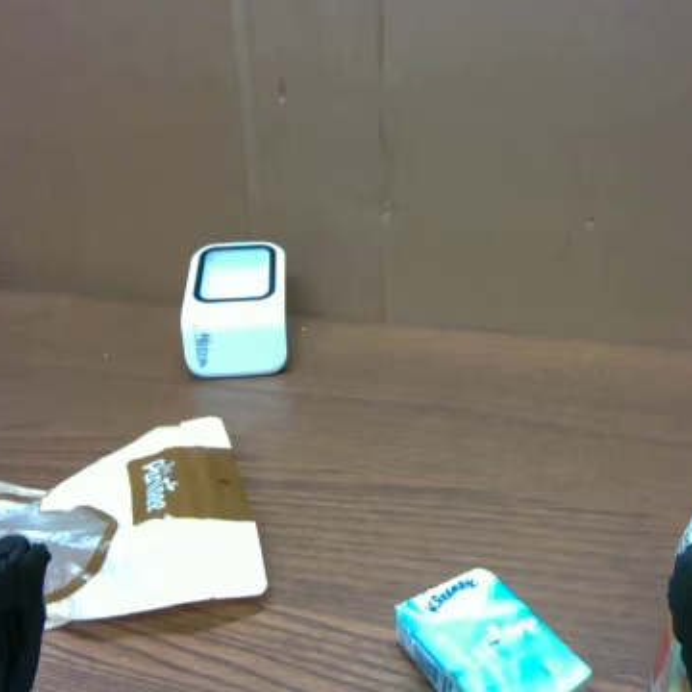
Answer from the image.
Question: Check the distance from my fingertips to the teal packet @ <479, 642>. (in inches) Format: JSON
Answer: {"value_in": 7.9}

